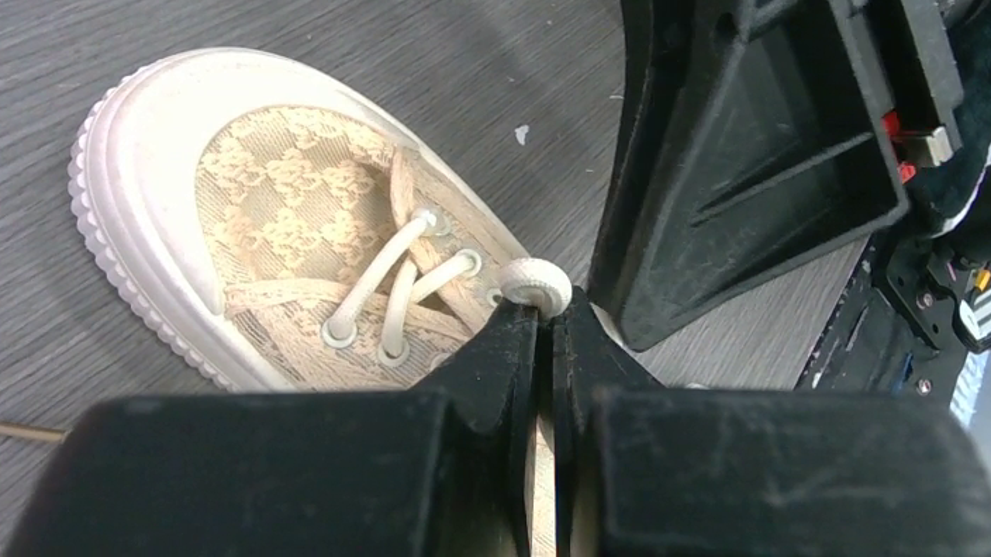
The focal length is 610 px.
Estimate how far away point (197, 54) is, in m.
0.165
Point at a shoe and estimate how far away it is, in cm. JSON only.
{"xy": [297, 246], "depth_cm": 17.9}
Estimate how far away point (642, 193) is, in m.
0.163
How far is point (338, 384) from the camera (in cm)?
15.7
